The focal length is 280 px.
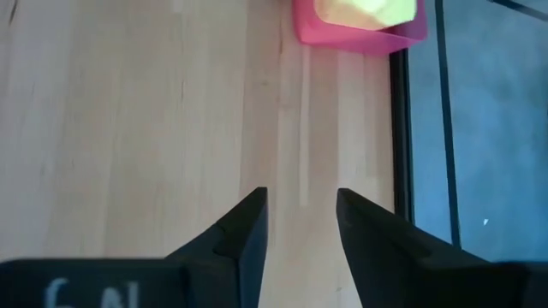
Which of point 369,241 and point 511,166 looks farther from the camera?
point 511,166

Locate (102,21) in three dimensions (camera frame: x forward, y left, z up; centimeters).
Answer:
(29.7, 18.4, 14.2)

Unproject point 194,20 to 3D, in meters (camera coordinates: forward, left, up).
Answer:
(0.335, 0.095, 0.162)

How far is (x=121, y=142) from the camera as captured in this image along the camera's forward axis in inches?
11.54

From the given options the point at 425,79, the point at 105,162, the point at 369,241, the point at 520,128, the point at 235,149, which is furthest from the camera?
the point at 520,128

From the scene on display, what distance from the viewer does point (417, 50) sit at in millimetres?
1614

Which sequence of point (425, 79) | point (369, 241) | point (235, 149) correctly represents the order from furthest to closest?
point (425, 79) > point (235, 149) > point (369, 241)

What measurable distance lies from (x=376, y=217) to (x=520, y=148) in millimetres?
2411

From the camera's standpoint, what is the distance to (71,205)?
10.68 inches

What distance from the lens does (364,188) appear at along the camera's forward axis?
0.405 metres

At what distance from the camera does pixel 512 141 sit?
1827 mm

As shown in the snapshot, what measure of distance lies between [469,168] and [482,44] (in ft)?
2.762

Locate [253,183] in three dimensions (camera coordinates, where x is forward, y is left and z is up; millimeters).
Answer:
(344, 23, -37)

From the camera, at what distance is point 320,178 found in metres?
0.380

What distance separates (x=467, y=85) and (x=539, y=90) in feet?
2.445

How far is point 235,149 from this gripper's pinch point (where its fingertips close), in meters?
0.238

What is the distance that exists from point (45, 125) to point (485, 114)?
219.5cm

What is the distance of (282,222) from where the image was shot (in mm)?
352

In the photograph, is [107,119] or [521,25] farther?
[521,25]

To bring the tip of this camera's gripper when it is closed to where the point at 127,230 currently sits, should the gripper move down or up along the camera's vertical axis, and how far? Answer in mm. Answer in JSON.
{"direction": "down", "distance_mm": 62}

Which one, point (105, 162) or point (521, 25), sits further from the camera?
point (521, 25)

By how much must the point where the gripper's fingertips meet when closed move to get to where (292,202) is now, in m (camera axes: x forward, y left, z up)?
(0.251, -0.015, -0.045)

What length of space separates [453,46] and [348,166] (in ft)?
5.871

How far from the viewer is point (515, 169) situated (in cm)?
181.3

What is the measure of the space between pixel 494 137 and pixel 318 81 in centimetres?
194.1

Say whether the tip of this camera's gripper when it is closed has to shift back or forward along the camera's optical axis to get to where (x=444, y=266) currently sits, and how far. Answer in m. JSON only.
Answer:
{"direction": "back", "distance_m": 0.057}

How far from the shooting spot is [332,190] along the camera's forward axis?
0.385 meters
